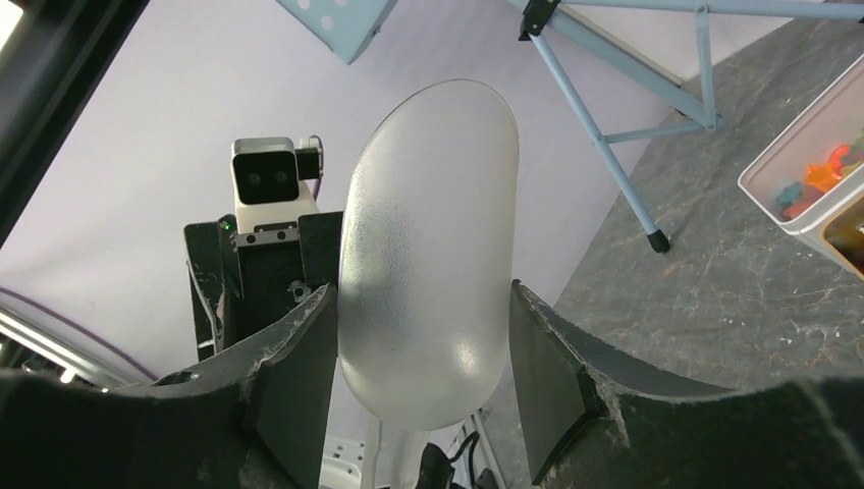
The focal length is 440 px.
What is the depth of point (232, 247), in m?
0.297
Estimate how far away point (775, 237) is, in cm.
38.0
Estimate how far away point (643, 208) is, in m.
0.529
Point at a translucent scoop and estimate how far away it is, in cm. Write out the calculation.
Pixel: (430, 211)
Edges: (417, 429), (436, 84)
Apparent span = sqrt((436 - 417)^2 + (429 - 84)^2) = 346 px
Real span: about 11.0 cm
Depth = focal length * real span / apparent span = 440 * 11.0 / 346 = 14.0 cm
